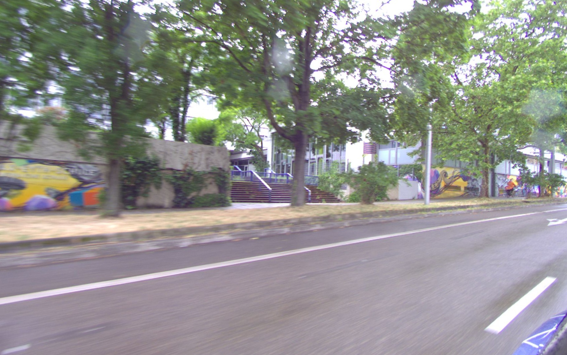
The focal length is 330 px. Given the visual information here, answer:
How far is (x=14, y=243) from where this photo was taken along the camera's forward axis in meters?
5.77

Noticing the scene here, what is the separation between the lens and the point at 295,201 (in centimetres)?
1302

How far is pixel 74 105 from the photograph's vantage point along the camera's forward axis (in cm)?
777

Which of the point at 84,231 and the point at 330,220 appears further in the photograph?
the point at 330,220

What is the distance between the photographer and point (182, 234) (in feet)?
26.0

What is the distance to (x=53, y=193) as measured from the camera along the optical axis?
47.7 feet

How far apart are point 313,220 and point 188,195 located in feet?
30.8

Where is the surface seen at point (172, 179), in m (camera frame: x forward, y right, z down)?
(17.37, -5.99, 0.12)

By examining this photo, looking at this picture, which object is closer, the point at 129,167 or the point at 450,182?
the point at 129,167

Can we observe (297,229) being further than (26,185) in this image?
No

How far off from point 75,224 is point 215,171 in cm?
1070

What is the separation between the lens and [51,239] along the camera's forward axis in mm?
6155

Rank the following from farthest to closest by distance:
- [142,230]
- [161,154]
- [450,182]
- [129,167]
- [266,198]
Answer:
1. [450,182]
2. [266,198]
3. [161,154]
4. [129,167]
5. [142,230]

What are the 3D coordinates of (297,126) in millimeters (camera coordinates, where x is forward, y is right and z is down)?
(11839, 505, -1771)

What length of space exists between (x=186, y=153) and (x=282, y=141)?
5.42 metres

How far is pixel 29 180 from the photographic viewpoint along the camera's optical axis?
554 inches

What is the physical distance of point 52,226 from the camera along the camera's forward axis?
7.66 m

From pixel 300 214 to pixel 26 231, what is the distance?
24.5 feet

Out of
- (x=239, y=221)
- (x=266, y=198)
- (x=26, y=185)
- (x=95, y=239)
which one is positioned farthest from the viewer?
(x=266, y=198)

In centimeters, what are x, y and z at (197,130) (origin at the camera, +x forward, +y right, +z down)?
(2112, -561, -295)

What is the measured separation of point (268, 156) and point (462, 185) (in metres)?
25.2

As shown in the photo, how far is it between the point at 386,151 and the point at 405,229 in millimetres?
24434

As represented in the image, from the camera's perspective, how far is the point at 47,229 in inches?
275
